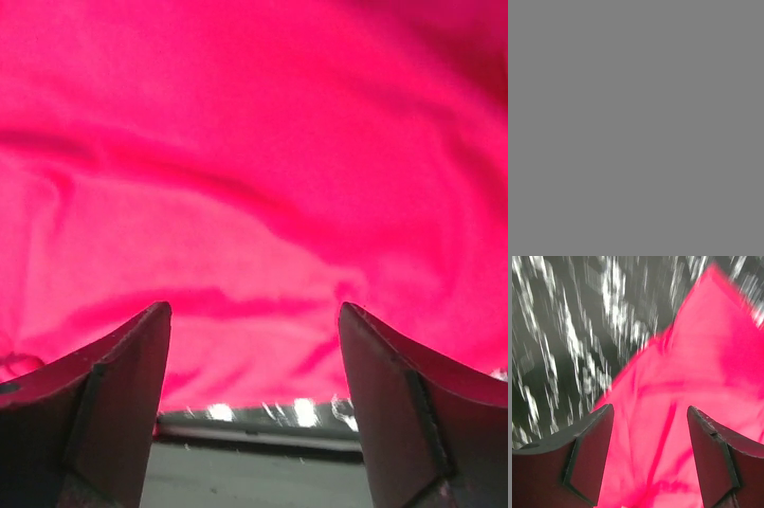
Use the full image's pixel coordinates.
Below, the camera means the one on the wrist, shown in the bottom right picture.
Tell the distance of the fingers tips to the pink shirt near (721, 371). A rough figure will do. Approximately 0.35 metres
